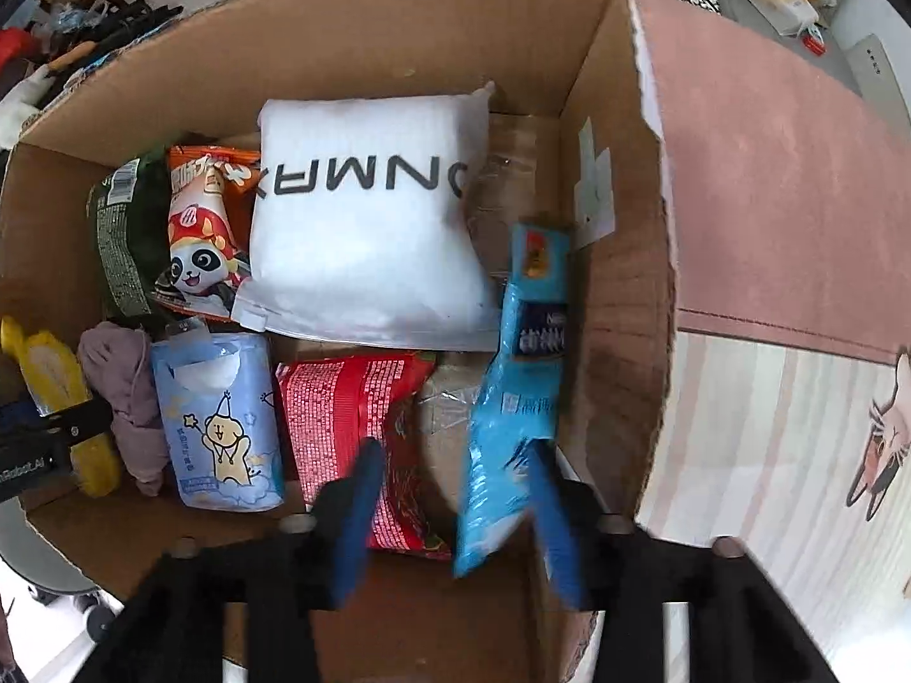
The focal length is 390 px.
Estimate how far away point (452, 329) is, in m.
0.152
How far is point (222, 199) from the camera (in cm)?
15.4
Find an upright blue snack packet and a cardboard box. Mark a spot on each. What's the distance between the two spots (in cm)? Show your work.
Upright blue snack packet: at (521, 374), depth ≈ 14.2 cm
Cardboard box: at (330, 43), depth ≈ 11.7 cm
Gap in the image plane ≈ 15.1 cm
Depth gap = 14.2 - 11.7 = 2.5 cm
Total distance = √(gap in the image plane² + depth gap²) = √(15.1² + 2.5²) = 15.3 cm
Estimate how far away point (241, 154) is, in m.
0.157
